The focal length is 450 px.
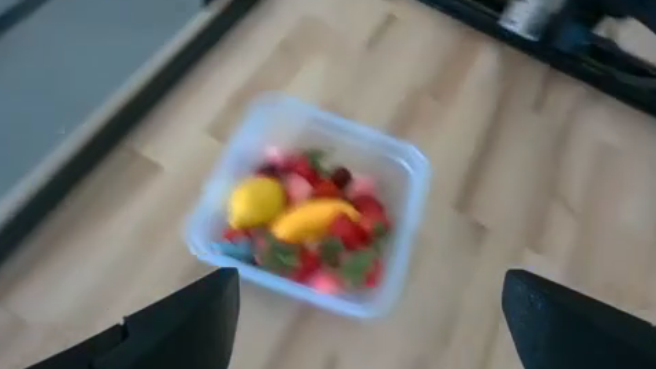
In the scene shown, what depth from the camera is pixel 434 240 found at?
47.2cm

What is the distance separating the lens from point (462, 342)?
0.399 metres

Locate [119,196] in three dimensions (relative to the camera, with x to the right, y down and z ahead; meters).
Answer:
(-0.196, 0.011, 0.421)

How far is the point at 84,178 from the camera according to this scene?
16.92 inches

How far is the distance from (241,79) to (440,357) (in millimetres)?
375

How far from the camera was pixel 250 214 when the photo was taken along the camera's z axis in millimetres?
410

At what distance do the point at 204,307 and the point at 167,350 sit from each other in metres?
0.015

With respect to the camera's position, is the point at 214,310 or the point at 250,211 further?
the point at 250,211

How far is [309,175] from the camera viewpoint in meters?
0.455

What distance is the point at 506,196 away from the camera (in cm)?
52.9

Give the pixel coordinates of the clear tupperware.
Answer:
(401,164)

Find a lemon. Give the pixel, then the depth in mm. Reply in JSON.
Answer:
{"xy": [254, 203], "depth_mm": 412}

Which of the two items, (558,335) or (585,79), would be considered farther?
(585,79)

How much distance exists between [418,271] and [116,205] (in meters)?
0.295

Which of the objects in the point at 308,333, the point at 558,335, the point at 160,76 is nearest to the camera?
the point at 558,335

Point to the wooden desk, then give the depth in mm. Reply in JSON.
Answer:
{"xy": [578, 179], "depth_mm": 568}

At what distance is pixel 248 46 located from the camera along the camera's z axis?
57.3cm

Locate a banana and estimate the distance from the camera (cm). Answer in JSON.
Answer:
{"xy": [317, 216], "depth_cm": 40.7}

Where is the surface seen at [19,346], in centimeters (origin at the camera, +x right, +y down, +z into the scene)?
(-24.4, 12.8, 34.6)

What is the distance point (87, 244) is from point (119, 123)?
5.41 inches

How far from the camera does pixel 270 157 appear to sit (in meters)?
0.464
